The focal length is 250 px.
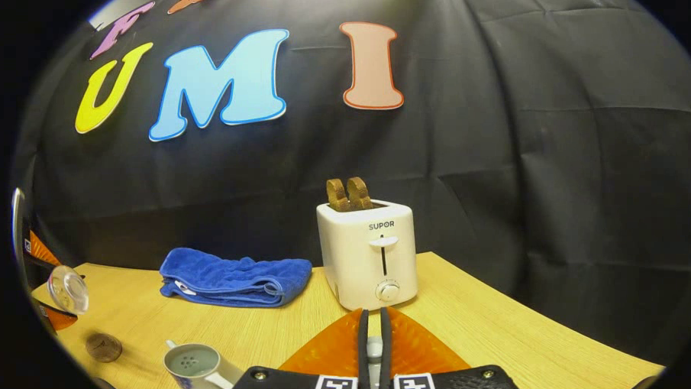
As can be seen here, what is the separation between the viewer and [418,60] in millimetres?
575

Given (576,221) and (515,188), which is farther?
(515,188)

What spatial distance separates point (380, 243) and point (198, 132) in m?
0.47

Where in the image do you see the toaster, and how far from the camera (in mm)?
(366, 254), 314 mm

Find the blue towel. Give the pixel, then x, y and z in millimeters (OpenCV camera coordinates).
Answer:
(234, 279), at (-217, 180, 410)

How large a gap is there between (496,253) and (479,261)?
5.4 cm

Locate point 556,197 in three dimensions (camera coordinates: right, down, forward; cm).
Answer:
(43.1, 0.1, 36.3)

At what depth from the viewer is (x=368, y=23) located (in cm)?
53.8

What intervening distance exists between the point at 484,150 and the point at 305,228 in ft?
1.55

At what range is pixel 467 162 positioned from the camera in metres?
0.54

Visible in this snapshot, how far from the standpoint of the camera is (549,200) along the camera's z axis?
0.38m

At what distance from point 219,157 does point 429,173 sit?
0.50 metres

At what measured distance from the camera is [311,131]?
20.70 inches

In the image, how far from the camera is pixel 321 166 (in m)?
0.54

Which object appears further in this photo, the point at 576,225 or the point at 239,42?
the point at 239,42

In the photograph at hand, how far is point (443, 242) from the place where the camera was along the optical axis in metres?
0.58

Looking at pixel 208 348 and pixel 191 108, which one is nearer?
pixel 208 348

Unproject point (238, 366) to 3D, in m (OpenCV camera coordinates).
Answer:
(-0.130, 0.216, 0.191)

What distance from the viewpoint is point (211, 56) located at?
458mm
